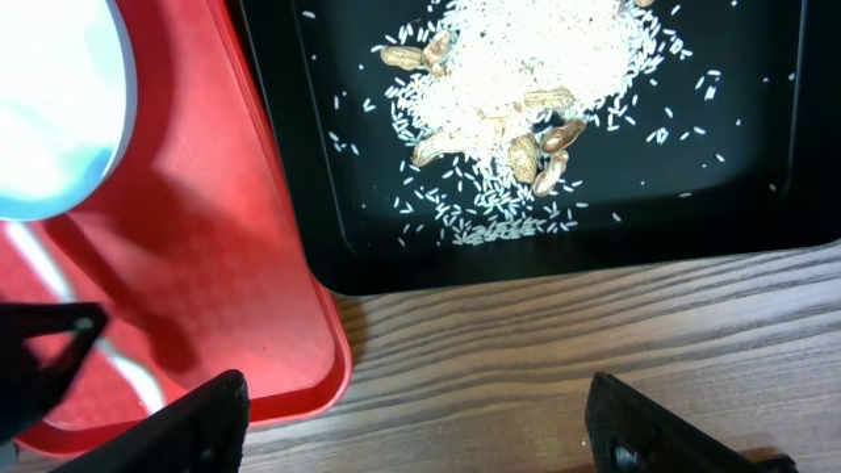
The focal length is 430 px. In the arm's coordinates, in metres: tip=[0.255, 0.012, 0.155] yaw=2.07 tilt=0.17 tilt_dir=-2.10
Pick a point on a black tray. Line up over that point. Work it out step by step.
Black tray: pixel (766, 38)
Spot straight below the gripper: (442, 219)
Gap right in the image ≈ 0.154 m
Gap up in the image ≈ 0.097 m
Image right, in the arm's axes = (cos(yaw), sin(yaw)) = (cos(2.07), sin(2.07)) = (-0.479, 0.878)
Image up, in the arm's axes = (-sin(yaw), cos(yaw)) = (-0.878, -0.479)
Move = gap right × image right + gap up × image up = 0.154 × (-0.479, 0.878) + 0.097 × (-0.878, -0.479) = (-0.159, 0.089) m
New position = tip + move = (0.255, 0.012) + (-0.159, 0.089) = (0.096, 0.101) m
Length of the move = √((-0.159)² + 0.089²) = 0.182 m
Lined up before the move (within 0.02 m)? 0.182 ≥ 0.02, so no
